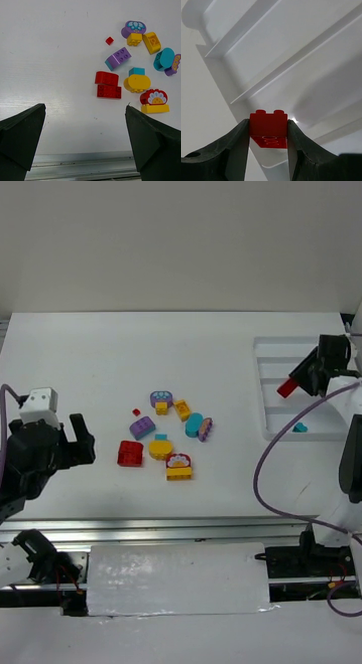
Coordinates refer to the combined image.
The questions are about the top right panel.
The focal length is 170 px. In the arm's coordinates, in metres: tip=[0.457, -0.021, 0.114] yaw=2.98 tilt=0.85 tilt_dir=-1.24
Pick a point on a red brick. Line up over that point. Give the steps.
Red brick: at (268, 129)
Where the gripper would land: (268, 123)
Error right in the picture ~ 0.004 m
Error up in the picture ~ -0.002 m
Picture right, in the arm's axes = (cos(yaw), sin(yaw)) = (cos(2.98), sin(2.98)) = (-0.987, 0.161)
Picture up, in the arm's axes = (-sin(yaw), cos(yaw)) = (-0.161, -0.987)
Move = error right * picture right + error up * picture up = 0.004 * (-0.987, 0.161) + (-0.002) * (-0.161, -0.987) = (-0.004, 0.003) m
Goal = tip + move = (0.457, -0.021) + (-0.004, 0.003) = (0.453, -0.018) m
Length of the move = sqrt((-0.004)**2 + 0.003**2) = 0.005 m
Lined up to begin with (within 0.02 m)? 0.005 < 0.02, so yes
